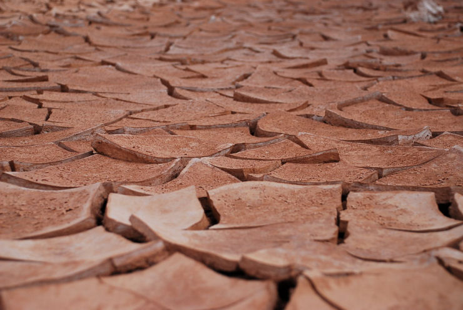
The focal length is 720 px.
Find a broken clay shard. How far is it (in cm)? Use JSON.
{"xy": [156, 147], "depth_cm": 68.5}
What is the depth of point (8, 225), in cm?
53.9
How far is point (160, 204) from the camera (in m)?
0.566
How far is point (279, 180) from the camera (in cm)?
61.9
